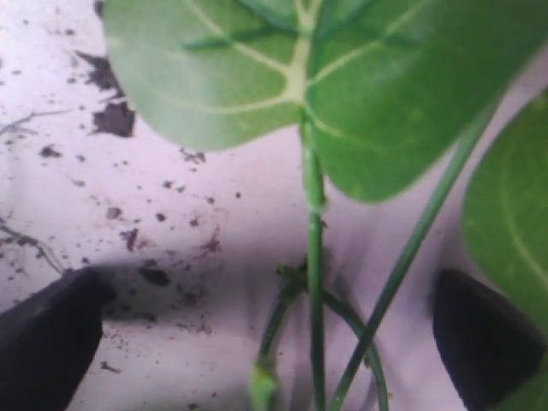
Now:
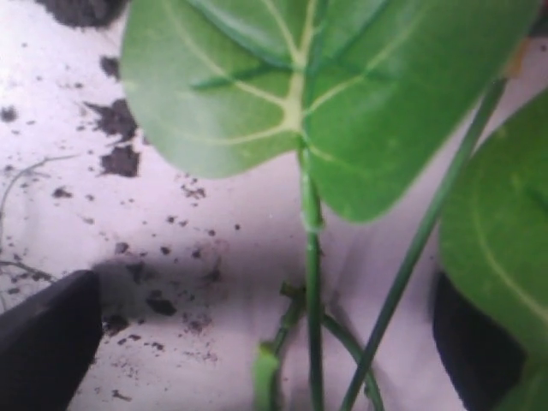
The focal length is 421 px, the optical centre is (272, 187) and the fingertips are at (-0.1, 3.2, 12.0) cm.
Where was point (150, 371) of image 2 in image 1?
[140, 343]
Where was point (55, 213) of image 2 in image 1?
[42, 174]
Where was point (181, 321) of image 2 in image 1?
[176, 292]
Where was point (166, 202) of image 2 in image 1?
[163, 166]
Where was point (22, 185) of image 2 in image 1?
[7, 142]
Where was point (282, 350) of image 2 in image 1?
[280, 326]
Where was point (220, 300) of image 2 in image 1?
[217, 272]
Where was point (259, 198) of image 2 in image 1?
[262, 165]
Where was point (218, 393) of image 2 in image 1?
[211, 366]
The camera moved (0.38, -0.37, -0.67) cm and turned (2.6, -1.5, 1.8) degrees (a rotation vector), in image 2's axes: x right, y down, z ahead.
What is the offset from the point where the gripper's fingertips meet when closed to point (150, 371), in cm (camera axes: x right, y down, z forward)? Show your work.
In image 1: (140, 343)
Lens distortion: small
Without the rotation = (140, 343) rotated by (-2.6, 1.5, -1.8) degrees = (155, 368)
Shift in x = 155 - 150 = 5 px, too small to triangulate
Estimated depth ≈ 14.1 cm
Right of the camera = (x - centre x) · depth / focal length = (150 - 272) · 14.1 / 421 = -4.1 cm
Down from the camera = (y - centre y) · depth / focal length = (371 - 187) · 14.1 / 421 = 6.2 cm
From the fingertips = (right, down, depth) - fingertips = (-4.1, 6.2, 14.1) - (-0.1, 3.2, 12.0) = (-4.0, 3.0, 2.1) cm
If I closed now, would that point be between the fingertips? no
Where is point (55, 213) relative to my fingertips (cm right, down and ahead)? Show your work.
In image 1: (42, 174)
Lens distortion: small
Without the rotation = (42, 174) rotated by (-2.6, 1.5, -1.8) degrees = (56, 200)
Shift in y = 200 - 213 = -13 px
Pixels from centre = 200 - 187 = 13 px
Depth = (focal length · move down - pixels from centre · move ahead) / shift = (421 · (-0.37) - 13 · (-0.67)) / (-13) = (-155.77 - (-8.71)) / (-13) = -147.06 / (-13) = 11.3 cm
Right of the camera = (x - centre x) · depth / focal length = (55 - 272) · 11.3 / 421 = -5.8 cm
Down from the camera = (y - centre y) · depth / focal length = (213 - 187) · 11.3 / 421 = 0.7 cm
From the fingertips = (right, down, depth) - fingertips = (-5.8, 0.7, 11.3) - (-0.1, 3.2, 12.0) = (-5.7, -2.5, -0.7) cm
If I closed now, would that point be between the fingertips? no
